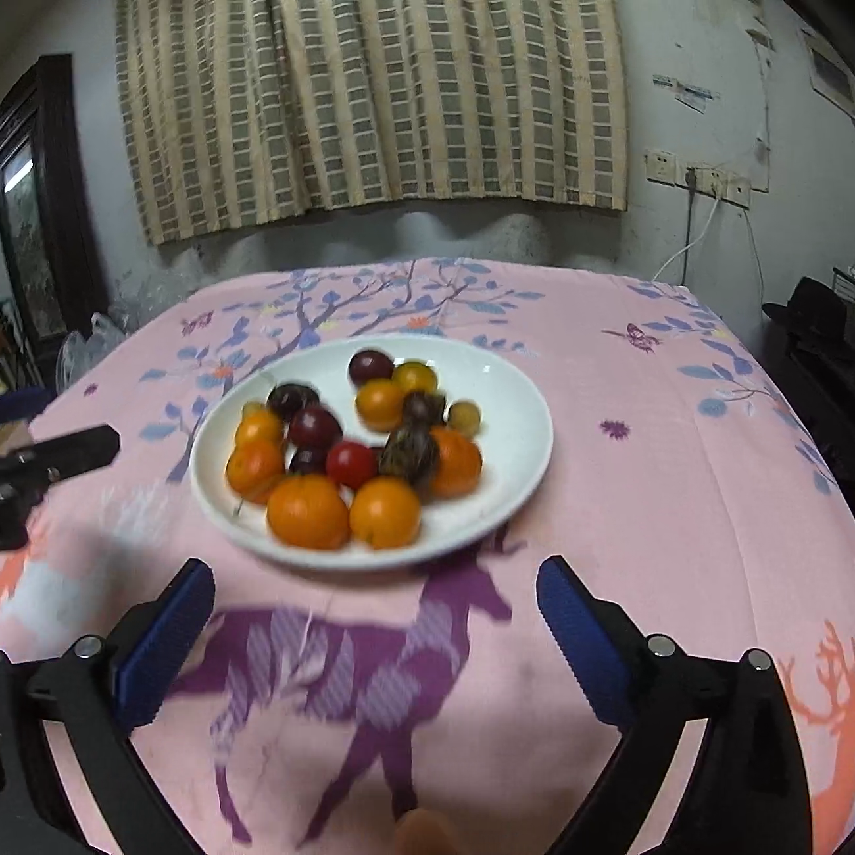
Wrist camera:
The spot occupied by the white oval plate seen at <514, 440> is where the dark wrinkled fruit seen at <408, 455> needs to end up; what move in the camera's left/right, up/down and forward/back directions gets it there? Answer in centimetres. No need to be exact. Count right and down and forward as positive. (+8, -1, +6)
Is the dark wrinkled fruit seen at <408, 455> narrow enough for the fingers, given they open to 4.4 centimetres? yes
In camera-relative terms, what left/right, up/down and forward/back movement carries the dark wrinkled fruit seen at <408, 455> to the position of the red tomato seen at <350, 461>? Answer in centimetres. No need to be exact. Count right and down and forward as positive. (-3, +0, +0)
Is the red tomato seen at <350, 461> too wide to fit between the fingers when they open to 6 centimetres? no
